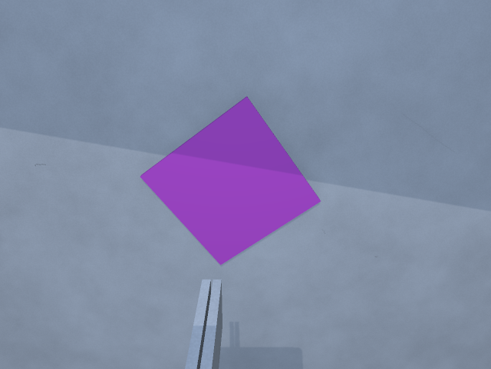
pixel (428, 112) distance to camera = 22.1 centimeters
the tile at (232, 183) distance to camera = 23.1 centimeters
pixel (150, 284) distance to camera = 26.6 centimeters
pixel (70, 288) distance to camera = 26.5 centimeters
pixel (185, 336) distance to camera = 28.7 centimeters
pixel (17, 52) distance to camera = 20.1 centimeters
